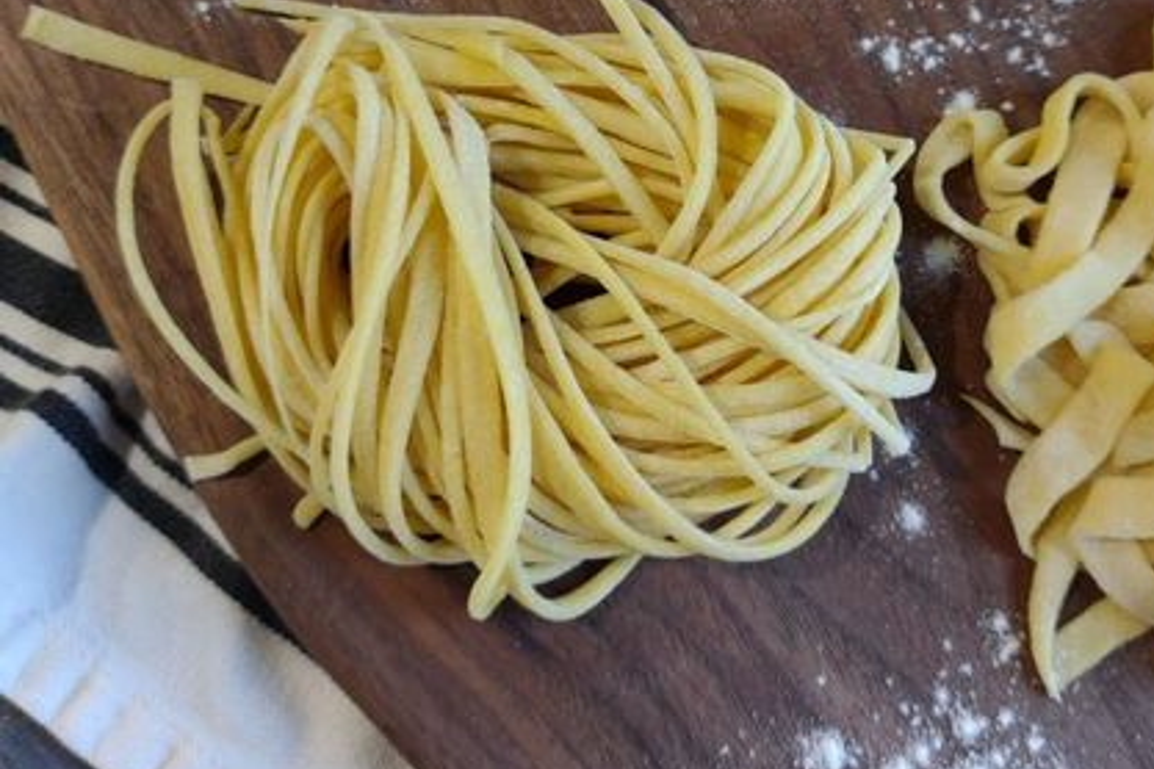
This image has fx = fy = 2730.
Where along the depth axis is the fresh egg noodle located at <535, 291>, counting from the camera? (in cm) Just the number.
44.4
